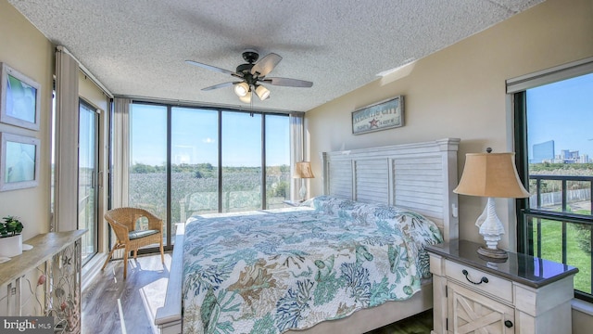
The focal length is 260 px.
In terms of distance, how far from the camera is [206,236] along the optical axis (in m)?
2.31

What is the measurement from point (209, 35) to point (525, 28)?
8.22 ft

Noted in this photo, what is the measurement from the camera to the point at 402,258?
6.91ft

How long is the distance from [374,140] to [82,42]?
330cm

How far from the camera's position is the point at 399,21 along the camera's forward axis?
6.73 ft

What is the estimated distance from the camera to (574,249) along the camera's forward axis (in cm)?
179

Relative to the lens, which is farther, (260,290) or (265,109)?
(265,109)

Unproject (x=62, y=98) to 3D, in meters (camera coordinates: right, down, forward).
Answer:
(-2.19, -0.64, 2.41)

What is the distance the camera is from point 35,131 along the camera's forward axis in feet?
7.02

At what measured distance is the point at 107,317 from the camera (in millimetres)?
2438

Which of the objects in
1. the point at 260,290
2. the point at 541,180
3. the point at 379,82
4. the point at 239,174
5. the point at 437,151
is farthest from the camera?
the point at 239,174

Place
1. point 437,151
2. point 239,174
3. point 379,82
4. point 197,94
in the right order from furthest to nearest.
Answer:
1. point 239,174
2. point 197,94
3. point 379,82
4. point 437,151

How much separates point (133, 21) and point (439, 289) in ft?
10.5

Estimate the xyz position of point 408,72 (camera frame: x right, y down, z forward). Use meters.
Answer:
(1.27, -1.07, 2.94)

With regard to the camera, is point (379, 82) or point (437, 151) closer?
point (437, 151)

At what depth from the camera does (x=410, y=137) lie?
2.95 m

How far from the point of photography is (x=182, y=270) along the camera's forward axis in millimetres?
1861

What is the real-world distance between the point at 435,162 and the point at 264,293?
76.3 inches

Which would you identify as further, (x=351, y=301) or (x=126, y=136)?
(x=126, y=136)

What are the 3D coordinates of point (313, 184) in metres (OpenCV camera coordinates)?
(0.33, 0.33, 5.02)

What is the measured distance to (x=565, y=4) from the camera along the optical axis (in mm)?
1750

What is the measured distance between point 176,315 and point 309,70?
2.67 meters

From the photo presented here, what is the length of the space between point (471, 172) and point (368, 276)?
1.07 m
